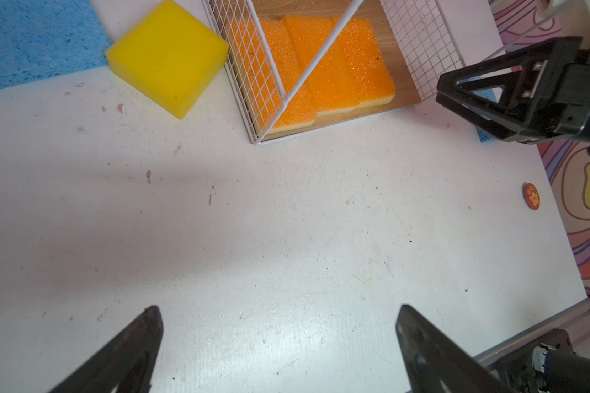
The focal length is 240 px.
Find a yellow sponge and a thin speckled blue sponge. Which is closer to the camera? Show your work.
Yellow sponge: pixel (168, 56), depth: about 21.9 cm
Thin speckled blue sponge: pixel (19, 31), depth: about 18.9 cm
Depths: 18.9 < 21.9
Closer: thin speckled blue sponge
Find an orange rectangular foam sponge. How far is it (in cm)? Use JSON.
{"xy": [374, 84], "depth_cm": 31.1}
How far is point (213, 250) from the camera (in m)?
0.221
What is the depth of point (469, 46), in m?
0.520
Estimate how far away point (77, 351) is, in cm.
17.0
